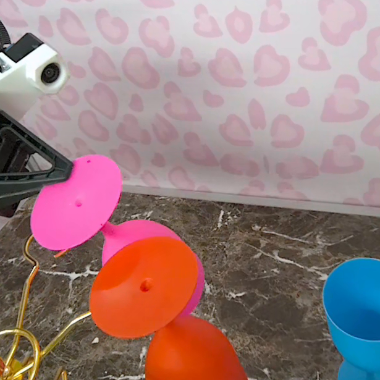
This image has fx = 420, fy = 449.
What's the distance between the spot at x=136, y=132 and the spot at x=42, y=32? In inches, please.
9.1
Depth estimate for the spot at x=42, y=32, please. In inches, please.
29.2
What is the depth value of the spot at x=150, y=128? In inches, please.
30.9
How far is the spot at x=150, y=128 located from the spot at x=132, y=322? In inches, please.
21.8
